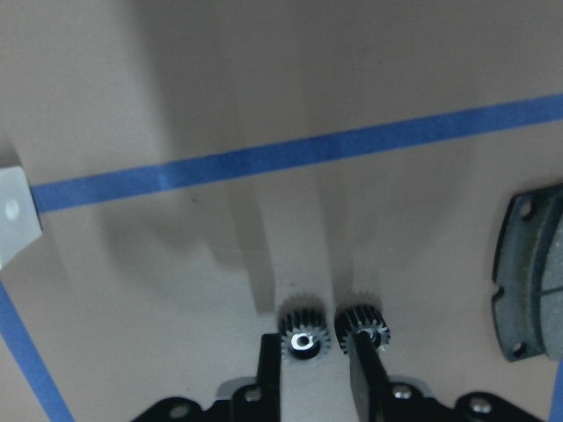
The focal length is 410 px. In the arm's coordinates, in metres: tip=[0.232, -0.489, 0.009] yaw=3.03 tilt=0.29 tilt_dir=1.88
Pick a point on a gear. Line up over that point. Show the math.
Gear: at (361, 318)
Going straight down, the gripper lands at: (310, 342)
Error right in the image ≈ 0.021 m
Error up in the image ≈ 0.009 m
Image right, in the arm's axes = (cos(yaw), sin(yaw)) = (cos(3.03), sin(3.03)) = (-0.994, 0.111)
Image up, in the arm's axes = (-sin(yaw), cos(yaw)) = (-0.111, -0.994)
Move = error right × image right + error up × image up = 0.021 × (-0.994, 0.111) + 0.009 × (-0.111, -0.994) = (-0.022, -0.007) m
New position = tip + move = (0.232, -0.489) + (-0.022, -0.007) = (0.210, -0.496) m
Distance to move = √((-0.022)² + (-0.007)²) = 0.023 m
Lined up before moving (within 0.02 m)? 0.023 ≥ 0.02, so no
